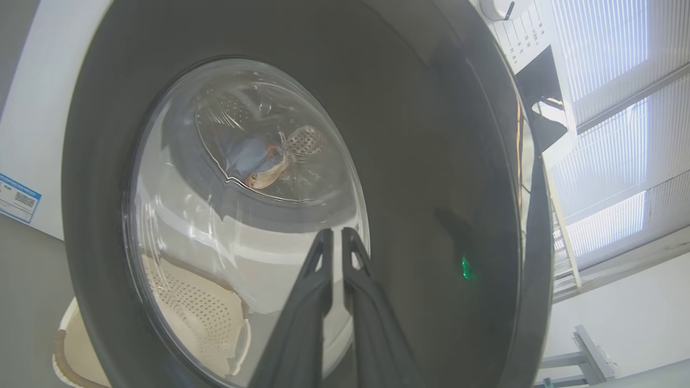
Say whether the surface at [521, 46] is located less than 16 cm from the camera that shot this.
Nope.
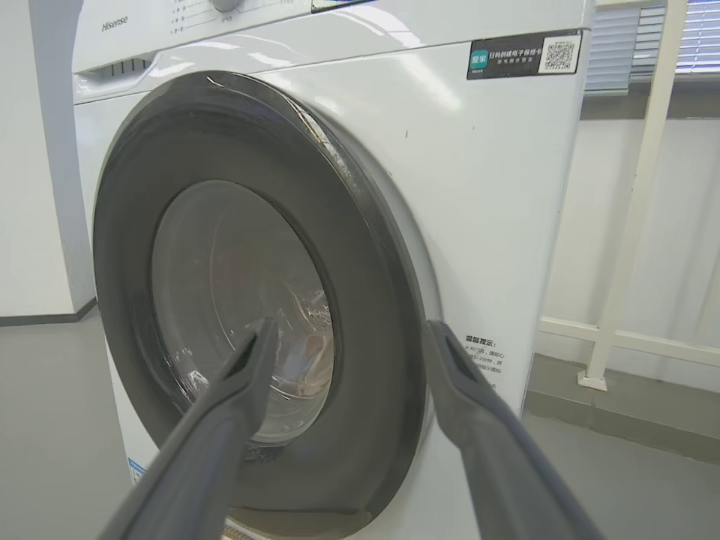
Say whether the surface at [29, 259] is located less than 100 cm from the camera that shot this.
Nope.
